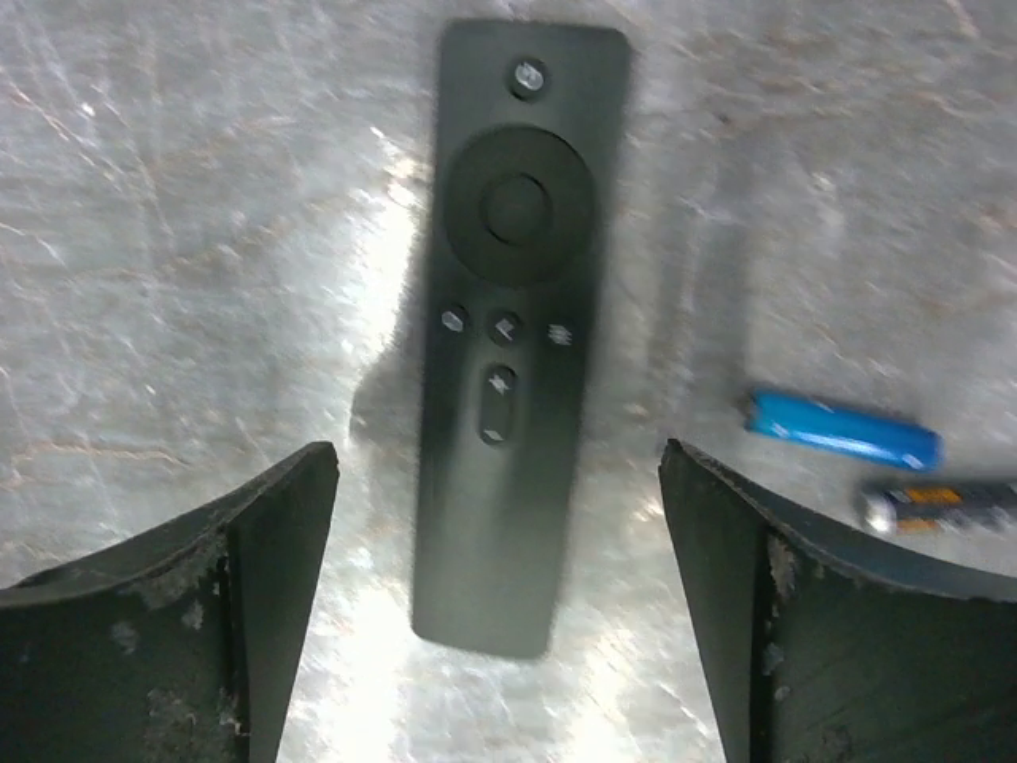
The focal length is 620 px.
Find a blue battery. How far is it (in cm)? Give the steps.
Pixel: (785, 417)
Opposite edges: (749, 408), (940, 454)
Size in pixels = sqrt((940 - 749)**2 + (454 - 408)**2) = 196 px
True size ~ 4.3 cm
Depth = focal length * true size / size in pixels = 620 * 4.3 / 196 = 13.6 cm
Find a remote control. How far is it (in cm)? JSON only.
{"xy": [531, 94], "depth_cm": 12.0}
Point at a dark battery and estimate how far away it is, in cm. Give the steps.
Pixel: (906, 509)
Opposite edges: (937, 483), (940, 530)
Size in pixels = sqrt((940 - 937)**2 + (530 - 483)**2) = 47 px
True size ~ 1.2 cm
Depth = focal length * true size / size in pixels = 620 * 1.2 / 47 = 15.8 cm
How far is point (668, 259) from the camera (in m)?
0.140
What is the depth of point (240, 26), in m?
0.133
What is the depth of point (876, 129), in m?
0.127
